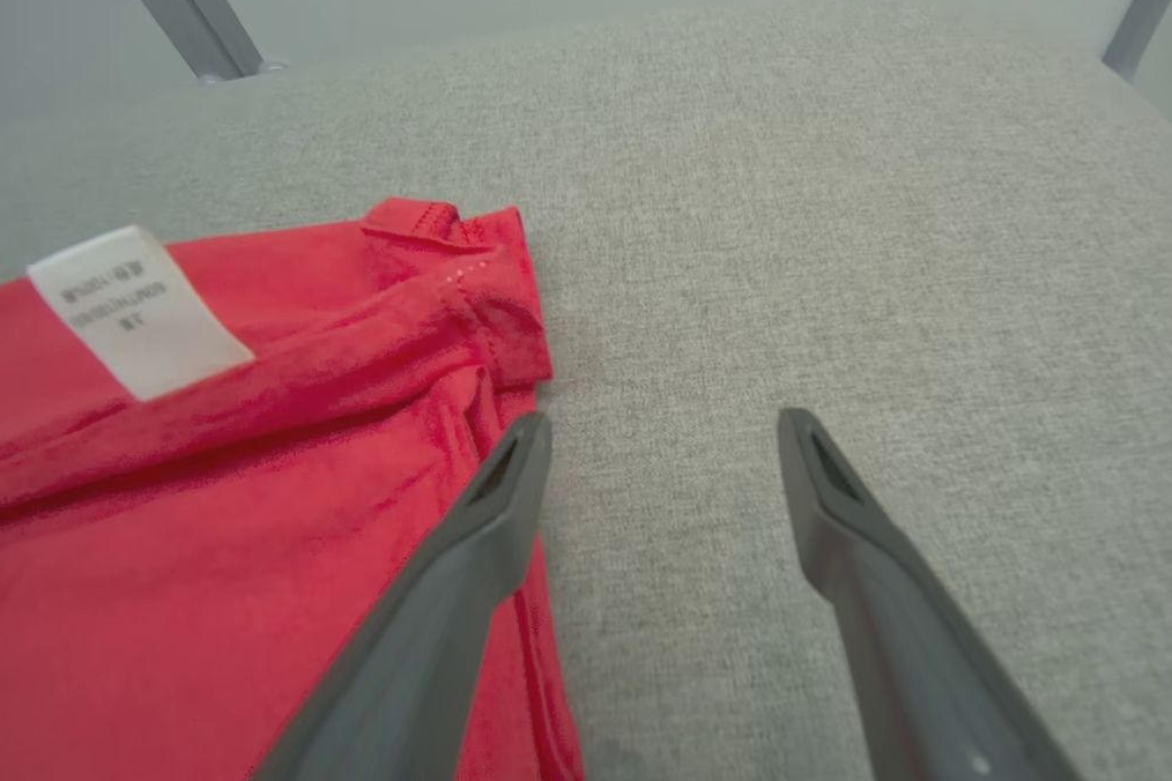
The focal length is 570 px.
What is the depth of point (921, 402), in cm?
14.3
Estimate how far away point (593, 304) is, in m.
0.166
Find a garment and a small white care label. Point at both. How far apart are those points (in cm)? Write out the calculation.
Garment: pixel (135, 611), depth: about 11.7 cm
Small white care label: pixel (110, 282), depth: about 10.2 cm
Gap in the image plane: about 6.8 cm
Depth gap = 11.7 - 10.2 = 1.5 cm
Straight-line distance = sqrt(gap in the image plane^2 + depth gap^2) = sqrt(6.8^2 + 1.5^2) = 7.0 cm
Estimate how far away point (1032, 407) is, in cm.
14.1
